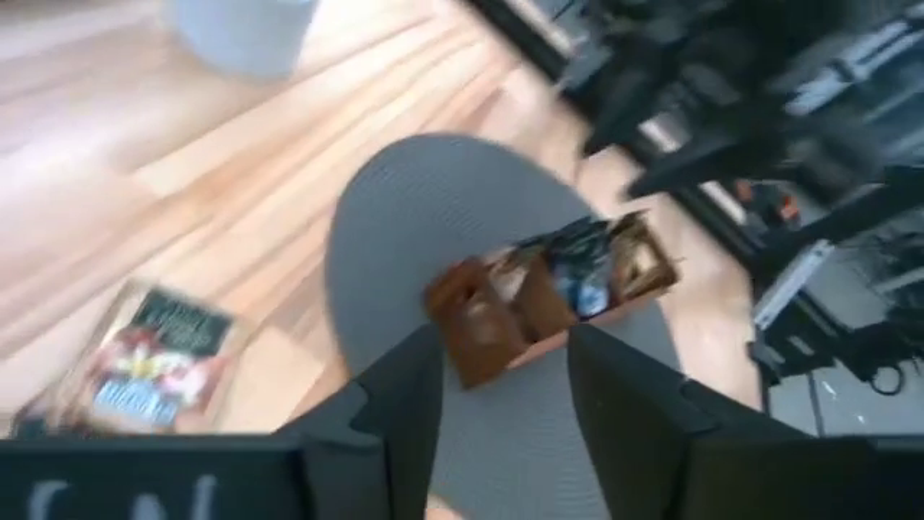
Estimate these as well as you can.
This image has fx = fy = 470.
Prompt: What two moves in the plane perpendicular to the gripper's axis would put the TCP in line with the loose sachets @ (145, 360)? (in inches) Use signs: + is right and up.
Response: [-6.6, -2.6]

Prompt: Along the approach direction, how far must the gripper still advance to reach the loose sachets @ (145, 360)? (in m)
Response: 0.099

